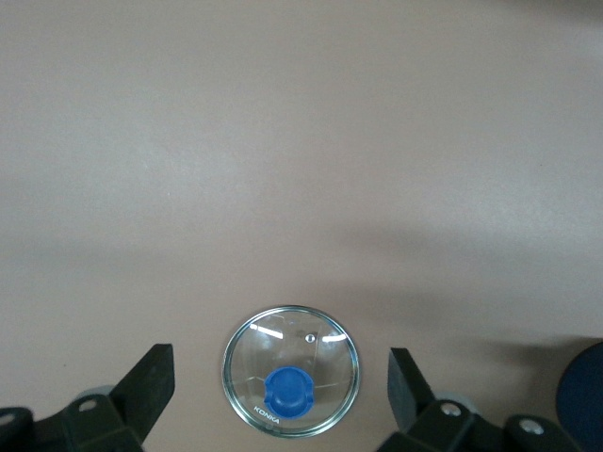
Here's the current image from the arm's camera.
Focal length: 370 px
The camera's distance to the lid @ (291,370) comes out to 16.1 inches.
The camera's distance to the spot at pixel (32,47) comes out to 17.0 inches.
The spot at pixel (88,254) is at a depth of 17.7 inches.
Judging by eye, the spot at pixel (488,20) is 17.0 inches from the camera.
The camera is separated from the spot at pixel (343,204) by 17.6 inches.
